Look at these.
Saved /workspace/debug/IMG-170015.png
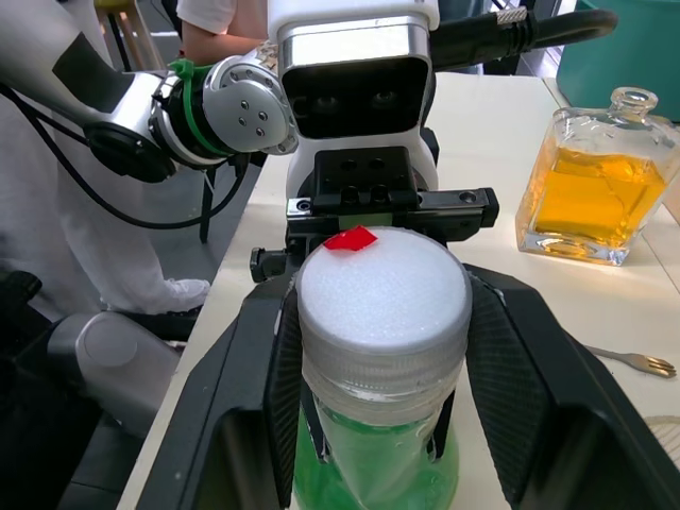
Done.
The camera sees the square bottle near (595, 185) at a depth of 33 cm.
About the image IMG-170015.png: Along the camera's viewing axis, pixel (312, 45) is 10 cm out.
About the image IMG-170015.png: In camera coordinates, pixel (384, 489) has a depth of 13 cm.
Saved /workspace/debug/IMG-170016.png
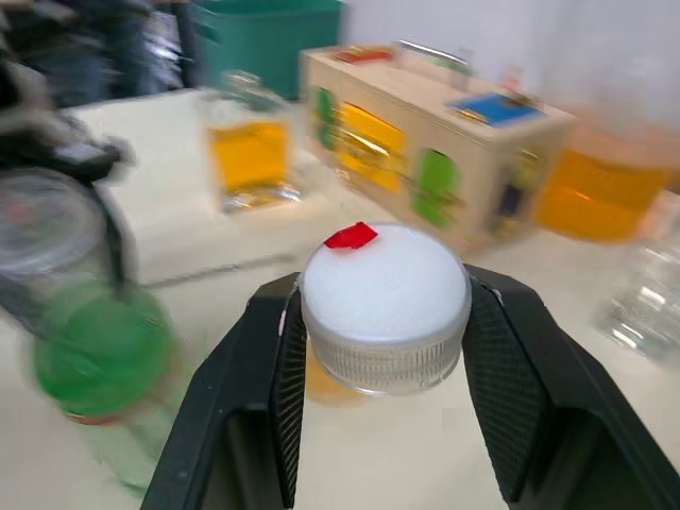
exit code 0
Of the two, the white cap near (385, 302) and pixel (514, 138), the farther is pixel (514, 138).
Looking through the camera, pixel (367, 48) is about 53 cm away.
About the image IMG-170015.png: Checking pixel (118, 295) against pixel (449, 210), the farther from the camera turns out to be pixel (118, 295).
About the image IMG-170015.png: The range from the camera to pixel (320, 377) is 9 cm.
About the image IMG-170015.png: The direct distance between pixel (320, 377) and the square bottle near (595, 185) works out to 32 cm.
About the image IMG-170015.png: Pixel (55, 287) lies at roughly 86 cm from the camera.
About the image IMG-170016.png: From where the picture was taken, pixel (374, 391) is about 8 cm away.
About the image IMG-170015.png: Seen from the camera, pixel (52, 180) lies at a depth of 78 cm.
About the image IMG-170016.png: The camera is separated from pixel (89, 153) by 19 cm.
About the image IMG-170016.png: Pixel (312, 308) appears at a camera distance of 8 cm.
